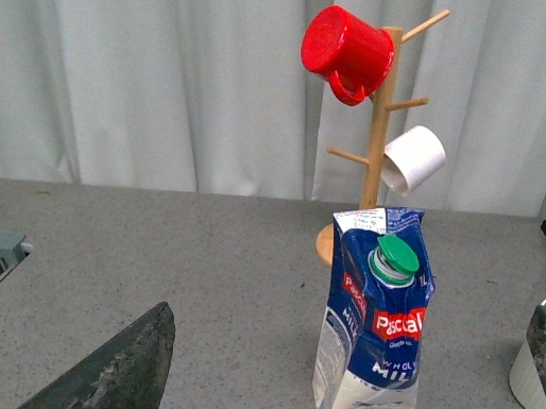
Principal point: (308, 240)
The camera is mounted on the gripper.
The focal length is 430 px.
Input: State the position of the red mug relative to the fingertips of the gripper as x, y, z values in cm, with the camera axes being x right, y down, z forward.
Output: [2.7, -19.8, 29.8]
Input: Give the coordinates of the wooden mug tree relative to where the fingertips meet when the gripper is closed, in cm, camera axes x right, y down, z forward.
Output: [7.4, -17.0, 37.5]
